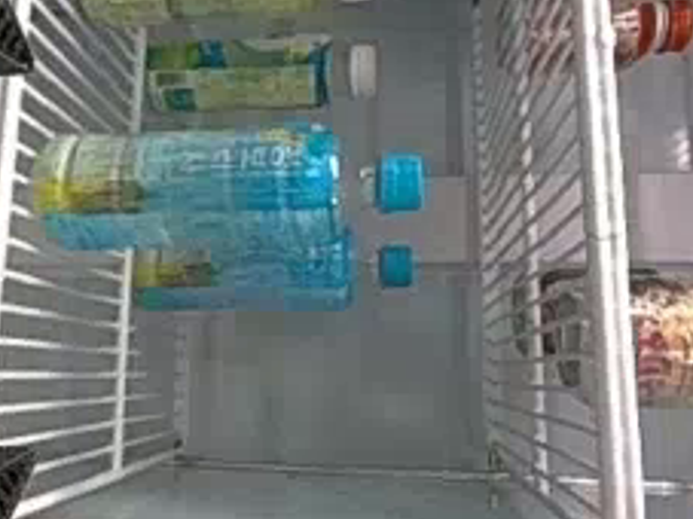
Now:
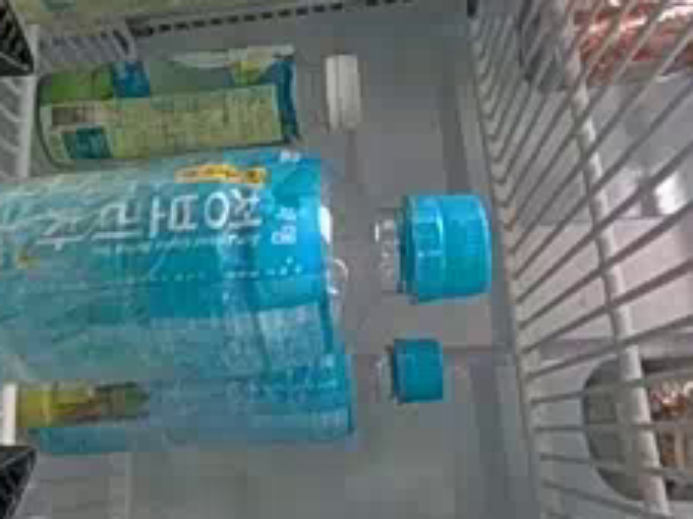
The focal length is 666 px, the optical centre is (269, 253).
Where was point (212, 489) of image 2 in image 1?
[250, 356]
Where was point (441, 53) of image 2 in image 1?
[449, 32]
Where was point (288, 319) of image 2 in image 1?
[312, 215]
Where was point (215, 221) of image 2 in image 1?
[275, 162]
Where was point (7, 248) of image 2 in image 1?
[163, 171]
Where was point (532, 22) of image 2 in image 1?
[504, 23]
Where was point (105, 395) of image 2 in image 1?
[190, 270]
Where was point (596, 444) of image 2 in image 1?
[515, 324]
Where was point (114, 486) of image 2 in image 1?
[180, 347]
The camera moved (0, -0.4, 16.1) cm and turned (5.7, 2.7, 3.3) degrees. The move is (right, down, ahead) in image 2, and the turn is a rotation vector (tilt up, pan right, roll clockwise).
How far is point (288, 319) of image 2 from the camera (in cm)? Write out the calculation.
Match in image 1: (312, 215)
Lens distortion: small
Without the rotation = (312, 215) rotated by (-5.7, -2.7, -3.3) degrees = (280, 280)
Shift in y = 280 - 319 = -39 px
Pixels from centre = 280 - 253 = 27 px
Depth = (focal length · move down - pixels from centre · move ahead) / shift = (666 · (-0.4) - 27 · 16.1) / (-39) = (-266.4 - 434.7) / (-39) = -701.1 / (-39) = 18.0 cm
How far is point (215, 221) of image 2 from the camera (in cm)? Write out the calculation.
Match in image 1: (275, 162)
Lens distortion: small
Without the rotation = (275, 162) rotated by (-5.7, -2.7, -3.3) degrees = (240, 229)
Shift in x = 240 - 215 = 25 px
Pixels from centre = 240 - 269 = -29 px
Depth = (focal length · move right - pixels from centre · move ahead) / shift = (666 · 0 - (-29) · 16.1) / 25 = (0 - (-466.9)) / 25 = 466.9 / 25 = 18.7 cm
